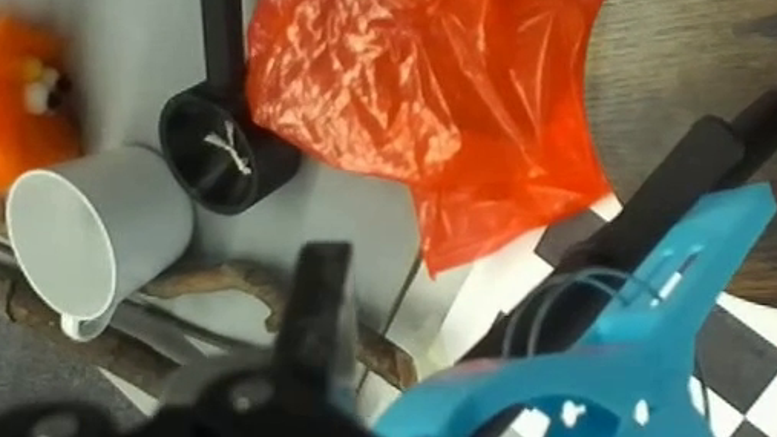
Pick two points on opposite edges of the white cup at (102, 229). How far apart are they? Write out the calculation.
Physical span ~ 8.2 cm
Opposite edges: (58, 168), (143, 285)
Span in the image = sqrt((143 - 58)**2 + (285 - 168)**2) = 145 px
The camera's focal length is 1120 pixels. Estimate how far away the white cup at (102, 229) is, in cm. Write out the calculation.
Depth = focal length * physical span / span in the image = 1120 * 8.2 / 145 = 63.3 cm
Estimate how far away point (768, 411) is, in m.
0.504
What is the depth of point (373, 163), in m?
0.546
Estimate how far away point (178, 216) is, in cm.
66.2
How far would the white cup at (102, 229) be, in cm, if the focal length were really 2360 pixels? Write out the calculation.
Depth = focal length * physical span / span in the image = 2360 * 8.2 / 145 = 133.5 cm
